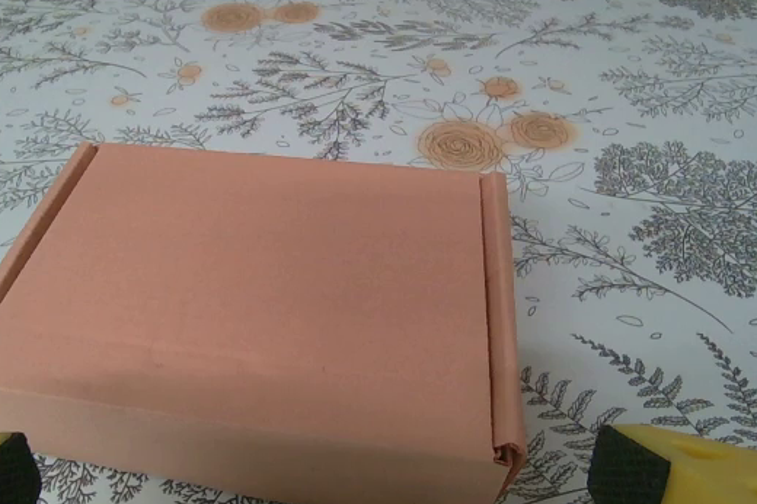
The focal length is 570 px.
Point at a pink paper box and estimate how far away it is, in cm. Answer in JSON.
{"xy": [246, 299], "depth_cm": 16.3}
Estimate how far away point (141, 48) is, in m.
0.341
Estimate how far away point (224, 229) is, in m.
0.181
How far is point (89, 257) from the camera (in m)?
0.176
